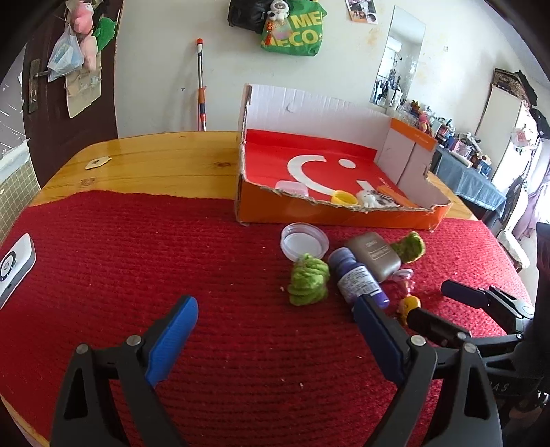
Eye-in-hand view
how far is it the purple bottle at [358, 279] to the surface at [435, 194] 23 cm
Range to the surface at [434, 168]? 76 cm
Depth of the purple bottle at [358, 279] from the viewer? 14 cm
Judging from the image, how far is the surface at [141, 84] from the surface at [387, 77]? 163 cm
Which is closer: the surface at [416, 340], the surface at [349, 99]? The surface at [416, 340]
